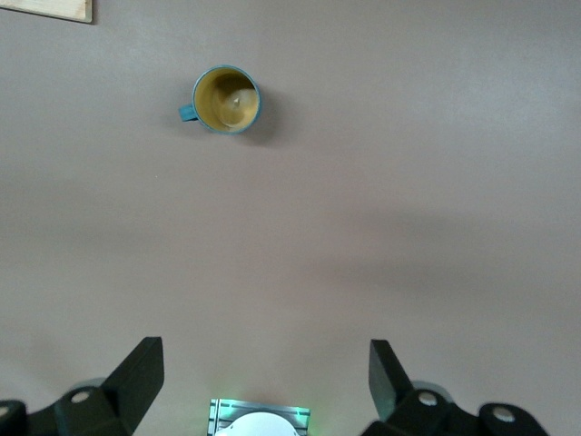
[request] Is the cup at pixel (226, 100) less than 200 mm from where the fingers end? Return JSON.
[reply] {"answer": false}
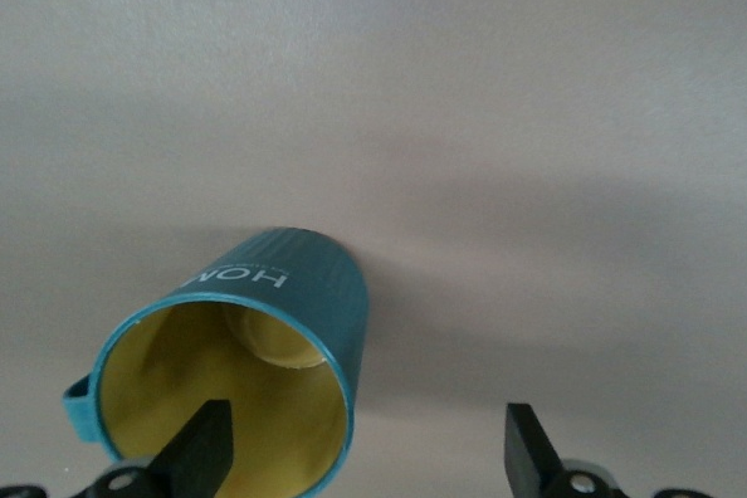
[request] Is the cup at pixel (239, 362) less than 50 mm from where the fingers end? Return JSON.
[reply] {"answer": false}
